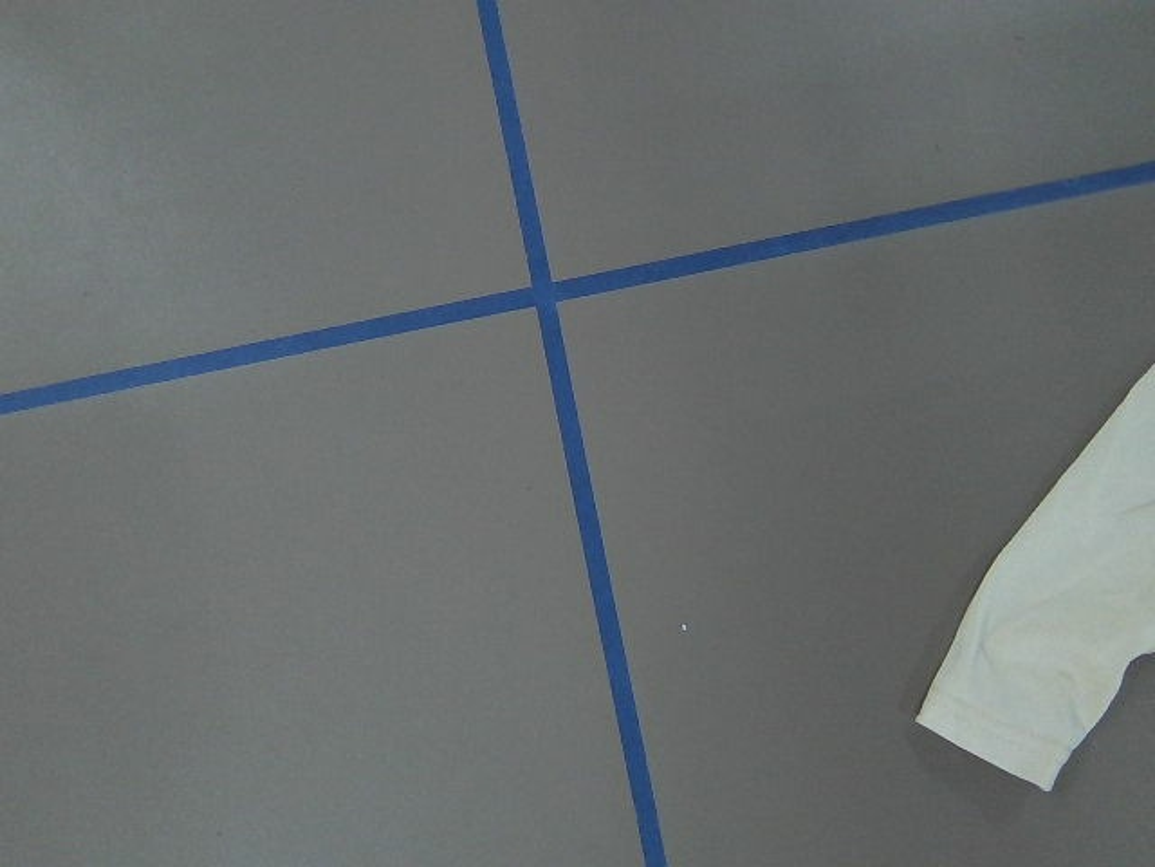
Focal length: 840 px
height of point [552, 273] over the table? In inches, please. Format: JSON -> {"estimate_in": 0}
